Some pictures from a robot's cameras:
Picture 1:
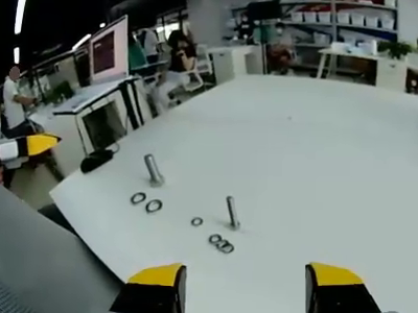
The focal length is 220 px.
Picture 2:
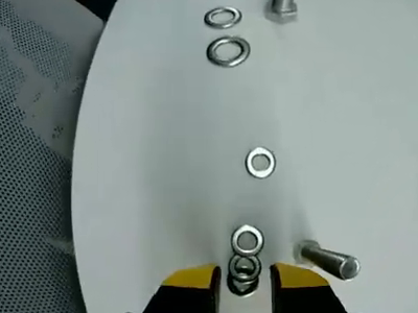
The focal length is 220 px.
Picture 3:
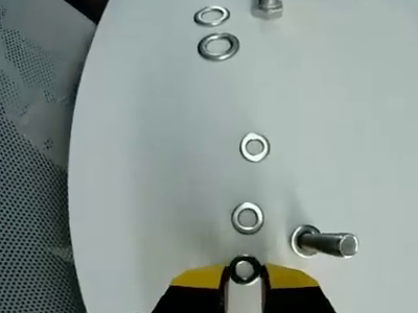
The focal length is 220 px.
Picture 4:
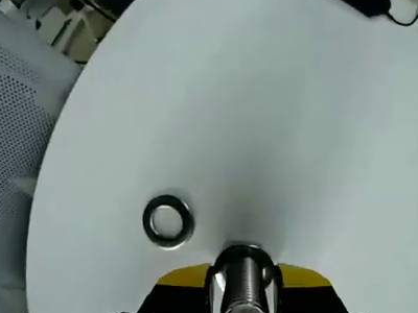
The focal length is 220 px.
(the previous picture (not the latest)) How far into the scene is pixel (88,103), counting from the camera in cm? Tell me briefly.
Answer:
Looks like 17.6 centimetres.
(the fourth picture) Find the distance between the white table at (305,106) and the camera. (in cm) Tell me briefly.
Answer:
Looks like 13.8 centimetres.
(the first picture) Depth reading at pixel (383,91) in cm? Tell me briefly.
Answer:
Maybe 77.6 centimetres.
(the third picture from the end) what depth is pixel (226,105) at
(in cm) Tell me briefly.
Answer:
Pixel (226,105) sits about 15.2 centimetres away.
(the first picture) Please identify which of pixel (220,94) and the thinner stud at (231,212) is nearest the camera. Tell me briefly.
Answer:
The thinner stud at (231,212), by the look of it.
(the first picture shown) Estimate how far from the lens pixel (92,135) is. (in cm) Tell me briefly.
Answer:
I'd say 233.2 centimetres.
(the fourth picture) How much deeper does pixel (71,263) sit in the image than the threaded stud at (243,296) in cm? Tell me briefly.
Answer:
8.0 centimetres more distance.
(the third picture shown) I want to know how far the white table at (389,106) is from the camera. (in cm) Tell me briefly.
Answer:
Looks like 13.8 centimetres.
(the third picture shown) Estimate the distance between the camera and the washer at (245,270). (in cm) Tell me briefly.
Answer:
Looks like 11.7 centimetres.
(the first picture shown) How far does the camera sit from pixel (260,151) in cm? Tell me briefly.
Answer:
Depth: 49.4 centimetres.
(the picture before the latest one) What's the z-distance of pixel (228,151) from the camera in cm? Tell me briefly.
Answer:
Estimated at 14.2 centimetres.
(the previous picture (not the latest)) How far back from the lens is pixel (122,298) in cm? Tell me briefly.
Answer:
That's 11.9 centimetres.
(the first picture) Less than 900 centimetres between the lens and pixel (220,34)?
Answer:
Yes.
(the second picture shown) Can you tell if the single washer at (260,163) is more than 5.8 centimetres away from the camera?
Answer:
Yes.
